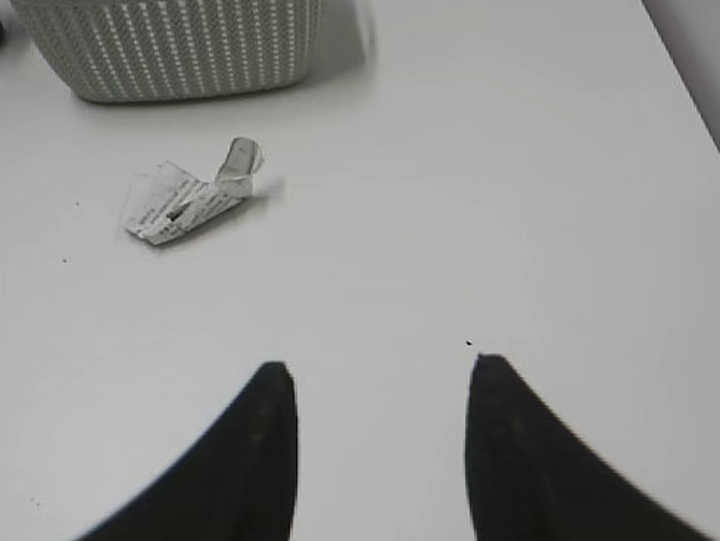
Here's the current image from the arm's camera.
distance camera to the basket at (168, 14): 18in
measured distance the paper at (192, 196) to the basket at (168, 14): 5in
viewer distance to the spot at pixel (415, 485): 13in
the paper at (192, 196) camera depth: 17in
the spot at pixel (635, 500) camera depth: 3in
